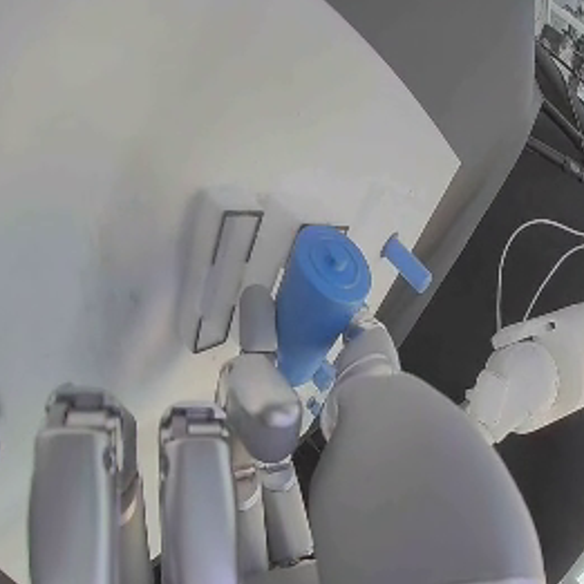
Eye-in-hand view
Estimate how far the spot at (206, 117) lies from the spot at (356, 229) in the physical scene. About 12.9 centimetres
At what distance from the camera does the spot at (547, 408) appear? About 26.9 centimetres
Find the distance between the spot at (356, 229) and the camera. About 20.0 centimetres
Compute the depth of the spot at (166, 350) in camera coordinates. About 13.2 centimetres
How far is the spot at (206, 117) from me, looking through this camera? About 9.2 centimetres
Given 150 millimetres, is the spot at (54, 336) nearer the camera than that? Yes
